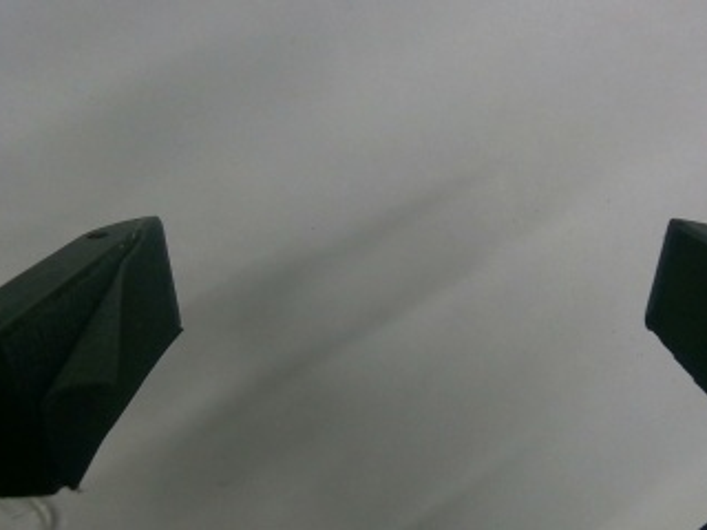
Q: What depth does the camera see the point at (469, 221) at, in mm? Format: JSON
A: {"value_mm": 134}
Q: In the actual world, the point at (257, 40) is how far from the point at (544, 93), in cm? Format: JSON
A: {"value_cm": 7.9}
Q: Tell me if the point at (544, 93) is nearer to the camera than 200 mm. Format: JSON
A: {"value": true}
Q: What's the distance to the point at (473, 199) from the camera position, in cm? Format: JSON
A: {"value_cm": 13.3}
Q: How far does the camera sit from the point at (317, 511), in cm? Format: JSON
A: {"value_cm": 13.6}
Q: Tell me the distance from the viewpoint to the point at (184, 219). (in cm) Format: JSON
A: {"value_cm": 12.3}
